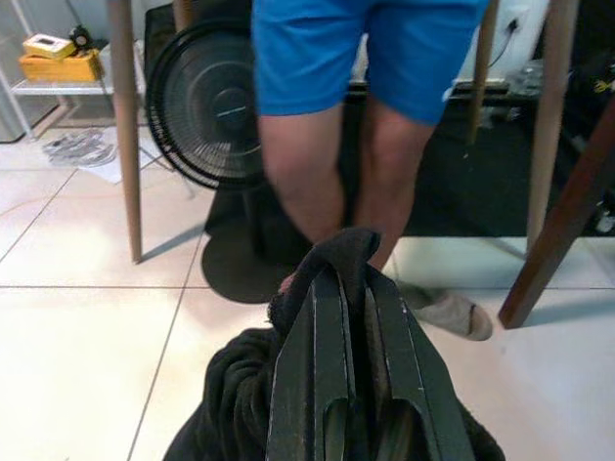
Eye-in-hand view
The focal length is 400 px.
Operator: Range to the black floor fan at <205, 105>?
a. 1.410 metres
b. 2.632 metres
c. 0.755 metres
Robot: c
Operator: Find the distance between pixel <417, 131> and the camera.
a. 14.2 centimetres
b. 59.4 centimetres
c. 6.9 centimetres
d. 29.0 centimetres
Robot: b
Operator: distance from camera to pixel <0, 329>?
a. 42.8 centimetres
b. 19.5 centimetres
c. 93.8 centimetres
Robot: c
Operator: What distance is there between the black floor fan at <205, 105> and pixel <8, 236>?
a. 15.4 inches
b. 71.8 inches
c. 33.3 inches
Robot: c
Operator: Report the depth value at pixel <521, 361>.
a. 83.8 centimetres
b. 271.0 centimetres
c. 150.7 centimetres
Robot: a
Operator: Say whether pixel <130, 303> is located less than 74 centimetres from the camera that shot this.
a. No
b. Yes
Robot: a
